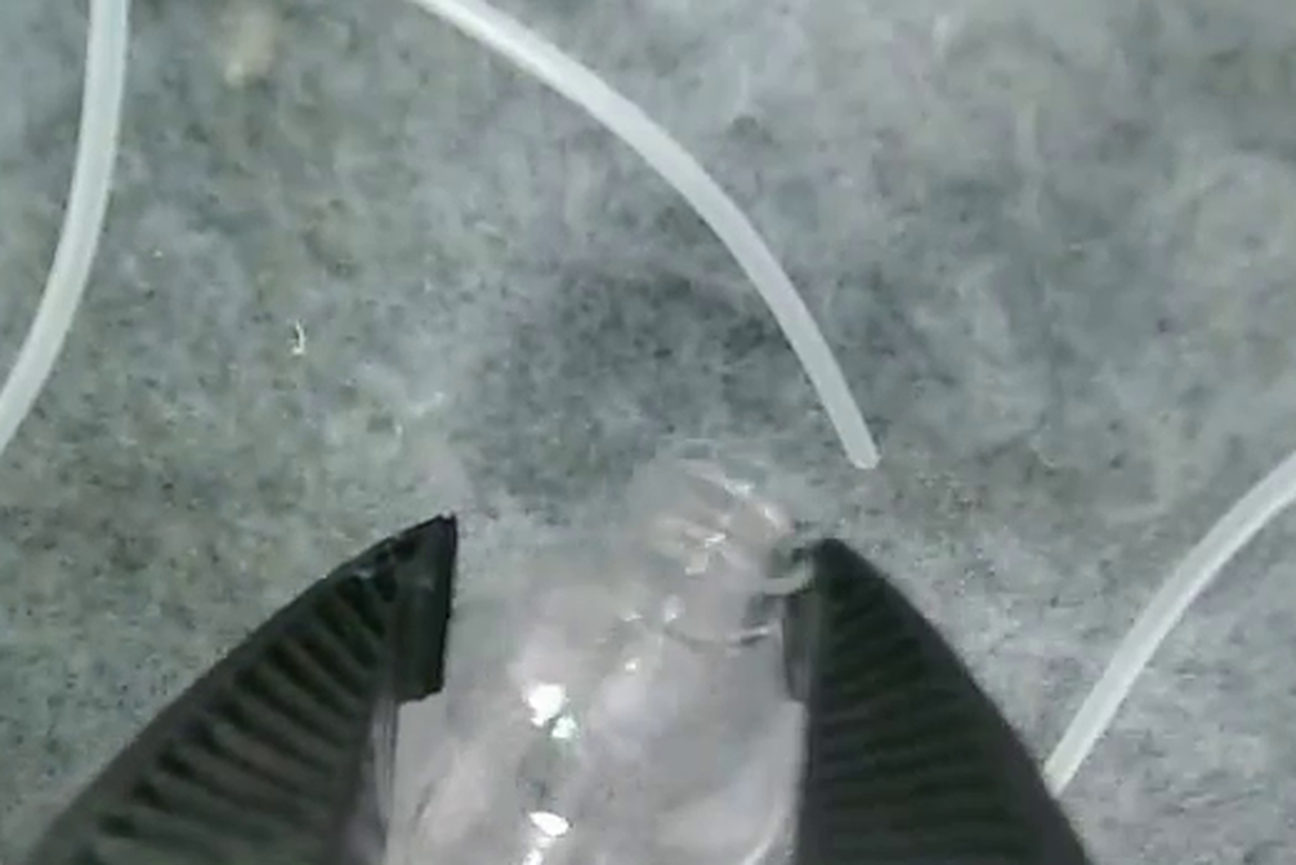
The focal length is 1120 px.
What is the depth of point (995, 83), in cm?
11.6
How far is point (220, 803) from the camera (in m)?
0.089
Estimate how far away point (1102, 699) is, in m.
0.139
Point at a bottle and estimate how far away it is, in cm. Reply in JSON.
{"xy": [611, 788], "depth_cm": 15.4}
